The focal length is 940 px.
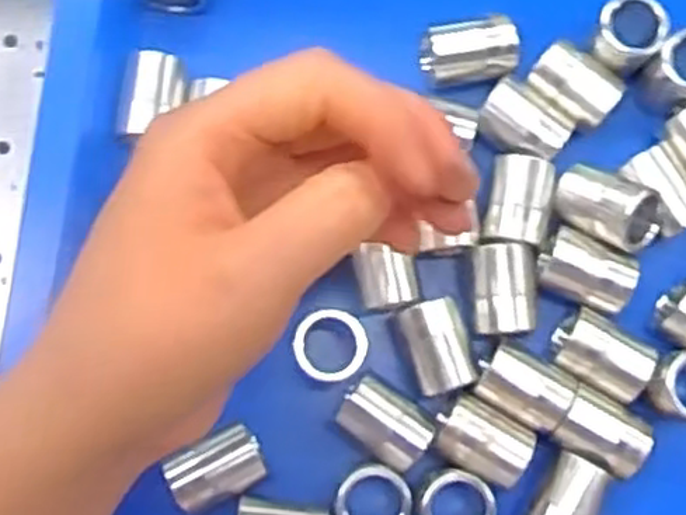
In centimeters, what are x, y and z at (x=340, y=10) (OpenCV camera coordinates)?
(-0.1, -10.1, 38.2)

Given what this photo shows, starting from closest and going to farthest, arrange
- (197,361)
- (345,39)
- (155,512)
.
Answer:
(197,361) < (155,512) < (345,39)

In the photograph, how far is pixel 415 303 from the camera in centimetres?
31.6

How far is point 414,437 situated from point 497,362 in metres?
0.038

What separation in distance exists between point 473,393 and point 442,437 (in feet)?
0.060

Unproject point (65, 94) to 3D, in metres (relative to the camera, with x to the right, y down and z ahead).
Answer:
(-0.089, -0.052, 0.301)

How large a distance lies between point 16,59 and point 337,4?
12.7 cm

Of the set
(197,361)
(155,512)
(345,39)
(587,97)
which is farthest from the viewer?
(345,39)

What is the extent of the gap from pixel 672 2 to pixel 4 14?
270 millimetres

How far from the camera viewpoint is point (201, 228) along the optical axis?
0.208 meters

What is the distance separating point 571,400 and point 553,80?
110mm

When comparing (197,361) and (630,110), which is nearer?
(197,361)

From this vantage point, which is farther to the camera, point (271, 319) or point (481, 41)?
point (481, 41)

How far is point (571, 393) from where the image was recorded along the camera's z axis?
0.313 meters

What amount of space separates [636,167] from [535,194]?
0.037 metres

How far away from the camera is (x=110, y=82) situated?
31.6cm

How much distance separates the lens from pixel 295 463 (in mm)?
324

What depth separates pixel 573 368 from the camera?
316mm

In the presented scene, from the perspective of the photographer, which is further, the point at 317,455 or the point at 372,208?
the point at 317,455

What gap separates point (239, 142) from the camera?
0.219 m

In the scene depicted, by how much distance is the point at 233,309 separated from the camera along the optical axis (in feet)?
0.658

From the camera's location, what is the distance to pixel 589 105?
0.328 m

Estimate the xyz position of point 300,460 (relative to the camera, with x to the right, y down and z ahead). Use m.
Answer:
(-0.015, 0.070, 0.325)
